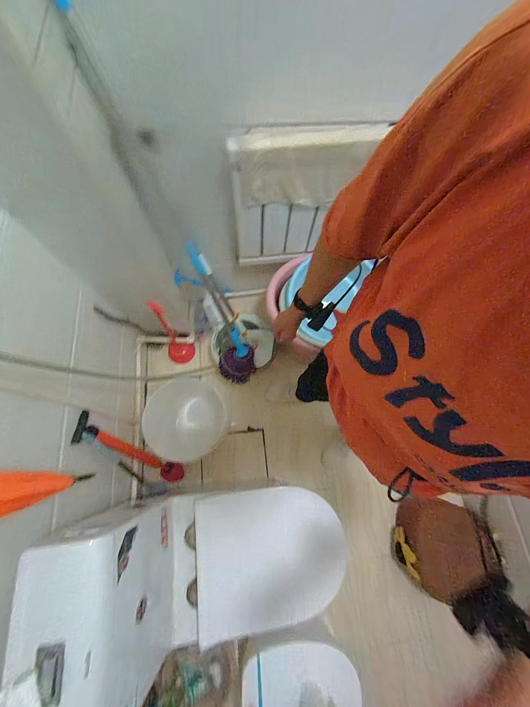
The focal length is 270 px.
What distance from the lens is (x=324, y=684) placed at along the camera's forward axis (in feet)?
3.082

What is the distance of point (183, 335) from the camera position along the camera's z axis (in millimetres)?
1369

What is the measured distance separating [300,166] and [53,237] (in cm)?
78.9

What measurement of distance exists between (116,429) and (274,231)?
102.4 centimetres

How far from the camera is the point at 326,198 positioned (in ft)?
3.100

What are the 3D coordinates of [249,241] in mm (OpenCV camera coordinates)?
(-64, -469, 1130)

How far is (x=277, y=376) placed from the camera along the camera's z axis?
1377 mm

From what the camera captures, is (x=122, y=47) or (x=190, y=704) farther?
(x=190, y=704)

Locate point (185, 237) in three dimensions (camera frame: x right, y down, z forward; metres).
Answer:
(-0.327, -0.478, 1.114)

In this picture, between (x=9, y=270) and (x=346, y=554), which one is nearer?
(x=9, y=270)

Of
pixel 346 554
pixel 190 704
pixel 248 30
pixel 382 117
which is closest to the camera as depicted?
pixel 248 30

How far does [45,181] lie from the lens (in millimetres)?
727

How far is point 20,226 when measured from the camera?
757 millimetres

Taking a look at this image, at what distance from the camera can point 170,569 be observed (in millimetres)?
807

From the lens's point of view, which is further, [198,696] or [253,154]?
[198,696]

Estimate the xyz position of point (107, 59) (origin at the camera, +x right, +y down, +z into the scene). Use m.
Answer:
(-0.369, -0.688, 0.634)

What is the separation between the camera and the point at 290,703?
90.7cm

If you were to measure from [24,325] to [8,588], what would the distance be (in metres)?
0.744

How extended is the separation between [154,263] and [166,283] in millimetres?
112

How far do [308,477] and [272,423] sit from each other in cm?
30.4

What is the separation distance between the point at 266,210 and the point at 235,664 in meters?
1.592

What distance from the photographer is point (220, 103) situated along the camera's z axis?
0.771 metres

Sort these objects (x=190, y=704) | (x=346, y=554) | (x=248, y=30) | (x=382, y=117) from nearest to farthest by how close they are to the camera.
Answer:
(x=248, y=30) → (x=382, y=117) → (x=190, y=704) → (x=346, y=554)
